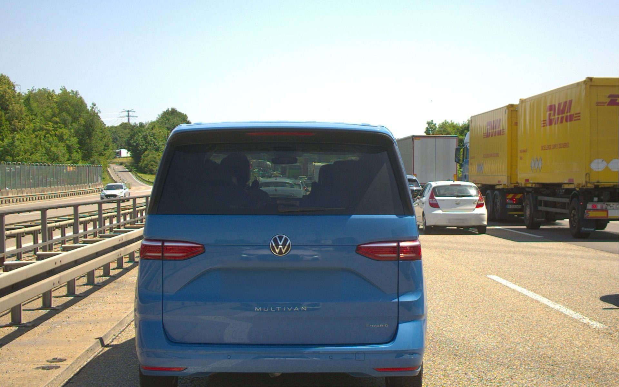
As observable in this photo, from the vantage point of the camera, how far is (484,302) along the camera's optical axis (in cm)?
1361

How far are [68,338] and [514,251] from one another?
49.2 ft

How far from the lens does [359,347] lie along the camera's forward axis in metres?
6.71

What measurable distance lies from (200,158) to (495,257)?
1518 centimetres

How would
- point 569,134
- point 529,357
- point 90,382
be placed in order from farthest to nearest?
1. point 569,134
2. point 529,357
3. point 90,382

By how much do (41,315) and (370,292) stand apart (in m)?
5.59

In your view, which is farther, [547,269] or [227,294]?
[547,269]

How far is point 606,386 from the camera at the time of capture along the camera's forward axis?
8.16 meters

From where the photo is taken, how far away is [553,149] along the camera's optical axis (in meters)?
31.6

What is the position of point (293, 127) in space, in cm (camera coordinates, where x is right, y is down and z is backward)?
(-9, -41, -738)

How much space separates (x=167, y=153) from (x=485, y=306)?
7183mm

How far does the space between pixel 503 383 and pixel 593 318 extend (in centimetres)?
422

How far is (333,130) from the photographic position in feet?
23.1

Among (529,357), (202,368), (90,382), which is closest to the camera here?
(202,368)

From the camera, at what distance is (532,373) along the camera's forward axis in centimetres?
870

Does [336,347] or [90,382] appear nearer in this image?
[336,347]

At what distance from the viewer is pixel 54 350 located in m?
9.15

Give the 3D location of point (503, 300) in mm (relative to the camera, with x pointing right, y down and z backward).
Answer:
(2470, 1387, -13910)

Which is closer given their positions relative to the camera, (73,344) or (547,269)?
(73,344)

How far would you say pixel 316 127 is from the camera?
24.4ft

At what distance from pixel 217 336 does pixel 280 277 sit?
52 cm

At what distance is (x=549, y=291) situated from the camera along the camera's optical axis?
15.2m

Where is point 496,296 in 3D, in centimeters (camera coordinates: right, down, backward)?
(247, 139, -1444)
